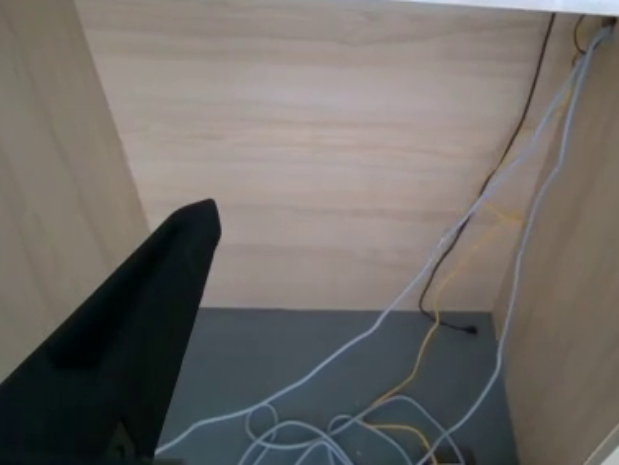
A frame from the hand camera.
What's the depth of the spot at pixel column 179, row 36 in this frame? 84.2cm.
Looking at this photo, what's the depth of the spot at pixel column 606, row 186? 70.6cm.
What's the as-the-crow-flies distance from the spot at pixel column 179, row 36 to the spot at pixel column 394, row 319? 72.7cm.
Estimate, in the real 3D scene, the distance from the spot at pixel column 245, row 377 to the spot at pixel column 582, row 375. 67.6cm.
